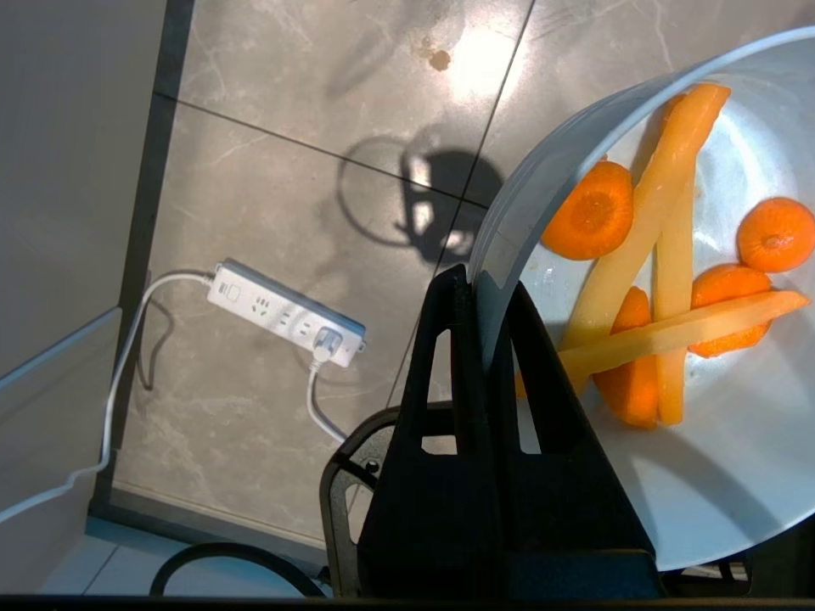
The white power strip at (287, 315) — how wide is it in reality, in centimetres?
6.4 centimetres
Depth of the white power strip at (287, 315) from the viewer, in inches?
29.1 inches
